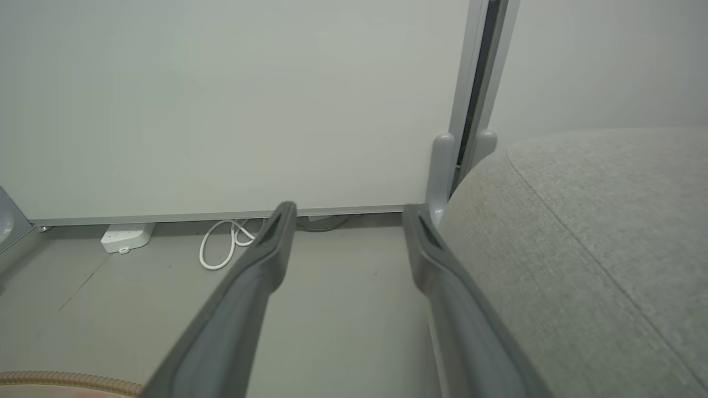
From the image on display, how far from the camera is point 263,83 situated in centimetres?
44.0

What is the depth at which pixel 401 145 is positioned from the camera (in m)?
0.512

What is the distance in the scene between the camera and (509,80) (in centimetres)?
45.6

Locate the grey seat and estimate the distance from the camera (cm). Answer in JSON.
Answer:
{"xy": [597, 232], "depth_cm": 14.2}

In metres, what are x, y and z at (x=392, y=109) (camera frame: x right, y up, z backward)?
(0.071, 0.153, -0.472)

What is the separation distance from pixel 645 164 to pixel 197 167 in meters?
0.608

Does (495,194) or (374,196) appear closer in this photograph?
(495,194)

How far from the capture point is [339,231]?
2.138ft

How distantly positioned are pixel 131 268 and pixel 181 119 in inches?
13.89

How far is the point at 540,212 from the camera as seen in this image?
175mm

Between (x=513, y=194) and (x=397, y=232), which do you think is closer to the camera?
(x=513, y=194)

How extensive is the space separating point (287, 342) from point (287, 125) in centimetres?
36.7

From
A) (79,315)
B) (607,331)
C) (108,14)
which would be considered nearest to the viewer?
(607,331)

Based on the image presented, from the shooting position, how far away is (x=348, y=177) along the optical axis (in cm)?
54.9

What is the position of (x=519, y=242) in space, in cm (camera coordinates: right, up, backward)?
(10.9, -3.0, -17.5)

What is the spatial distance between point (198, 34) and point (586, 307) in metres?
0.526

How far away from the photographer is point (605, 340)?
0.368 ft

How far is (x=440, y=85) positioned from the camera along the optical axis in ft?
1.479
